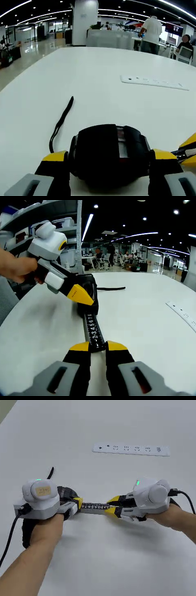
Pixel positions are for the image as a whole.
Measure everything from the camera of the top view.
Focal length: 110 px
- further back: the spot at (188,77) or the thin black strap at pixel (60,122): spot at (188,77)
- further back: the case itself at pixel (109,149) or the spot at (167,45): spot at (167,45)
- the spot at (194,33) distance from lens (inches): 136
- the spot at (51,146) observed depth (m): 0.15
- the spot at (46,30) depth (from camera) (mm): 4821
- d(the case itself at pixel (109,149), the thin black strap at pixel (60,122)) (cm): 15
